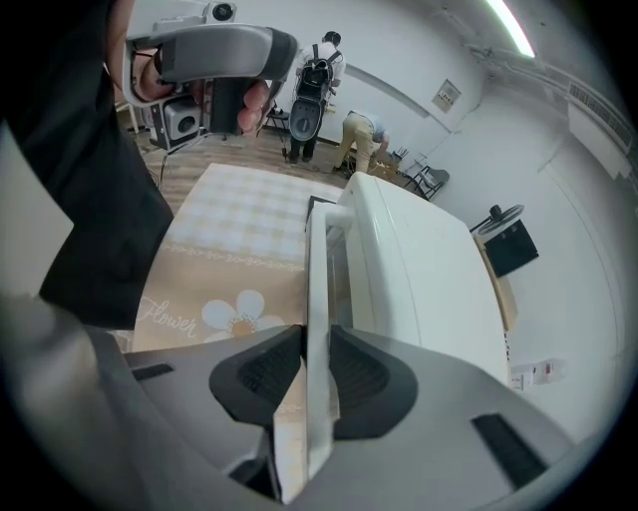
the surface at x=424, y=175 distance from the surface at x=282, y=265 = 3.3 m
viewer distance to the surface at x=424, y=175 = 2.3 m
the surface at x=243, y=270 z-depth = 0.3 m
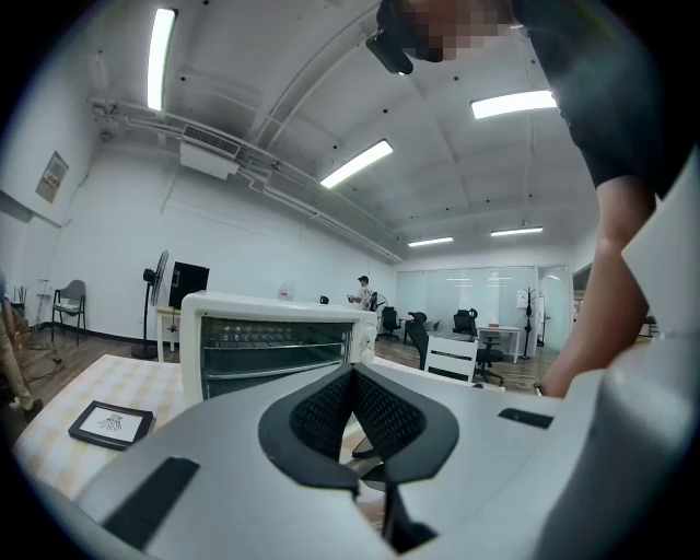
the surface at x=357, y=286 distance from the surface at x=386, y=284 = 1.5 m
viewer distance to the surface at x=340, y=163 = 2.8 m
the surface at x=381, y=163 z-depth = 2.7 m
